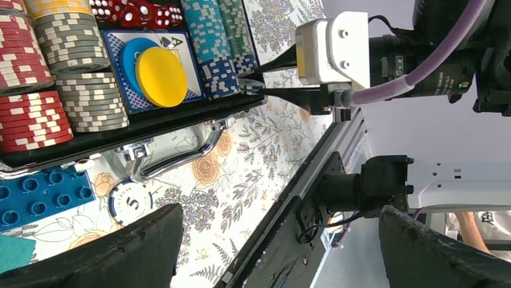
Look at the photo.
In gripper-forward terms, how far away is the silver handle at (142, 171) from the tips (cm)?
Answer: 10.9
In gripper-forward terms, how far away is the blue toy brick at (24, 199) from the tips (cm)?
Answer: 4.2
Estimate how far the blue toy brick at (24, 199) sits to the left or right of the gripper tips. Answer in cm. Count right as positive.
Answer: -16.2
